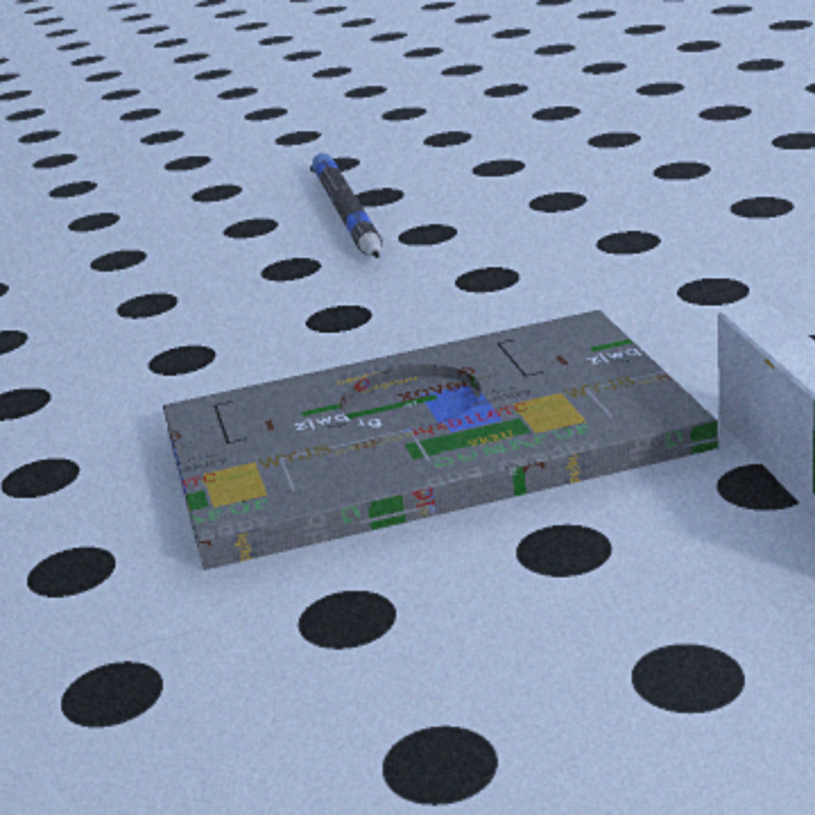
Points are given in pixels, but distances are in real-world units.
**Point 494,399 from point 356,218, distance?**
0.168 m.

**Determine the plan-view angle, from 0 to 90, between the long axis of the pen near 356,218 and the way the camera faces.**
9 deg.

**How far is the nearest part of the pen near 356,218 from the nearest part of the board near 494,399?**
0.092 m.

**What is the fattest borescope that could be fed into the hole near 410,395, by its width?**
0.040 m.

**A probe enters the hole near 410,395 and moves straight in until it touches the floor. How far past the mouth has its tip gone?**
0.004 m.

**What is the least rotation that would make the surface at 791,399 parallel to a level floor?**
90 deg.

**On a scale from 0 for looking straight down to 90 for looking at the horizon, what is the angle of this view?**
63 deg.

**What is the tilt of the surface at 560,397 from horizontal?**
0 deg.

